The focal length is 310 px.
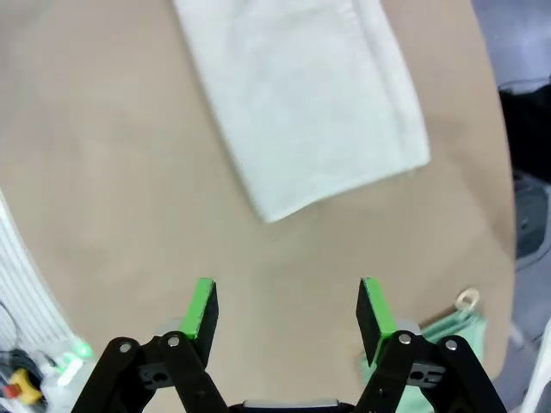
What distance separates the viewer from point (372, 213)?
12.05 inches

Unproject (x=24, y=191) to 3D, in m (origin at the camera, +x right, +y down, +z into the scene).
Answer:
(-0.296, -0.025, 0.280)

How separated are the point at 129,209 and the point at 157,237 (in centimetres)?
4.1

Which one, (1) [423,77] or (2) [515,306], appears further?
(2) [515,306]

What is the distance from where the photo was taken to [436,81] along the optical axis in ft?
0.879

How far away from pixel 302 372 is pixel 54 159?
389mm

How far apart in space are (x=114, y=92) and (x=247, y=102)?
0.430 feet

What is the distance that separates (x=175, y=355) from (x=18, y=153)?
0.337 metres

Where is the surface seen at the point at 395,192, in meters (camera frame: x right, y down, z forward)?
(0.119, -0.021, 0.301)

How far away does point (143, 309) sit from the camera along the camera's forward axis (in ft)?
1.080

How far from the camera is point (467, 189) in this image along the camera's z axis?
30.4 centimetres

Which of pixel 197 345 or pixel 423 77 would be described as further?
pixel 423 77

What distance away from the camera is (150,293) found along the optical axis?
32.3cm

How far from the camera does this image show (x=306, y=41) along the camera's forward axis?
25.2 cm

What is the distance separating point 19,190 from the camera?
0.915 feet

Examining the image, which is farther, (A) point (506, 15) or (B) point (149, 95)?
(A) point (506, 15)

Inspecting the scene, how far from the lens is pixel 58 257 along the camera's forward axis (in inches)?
12.05
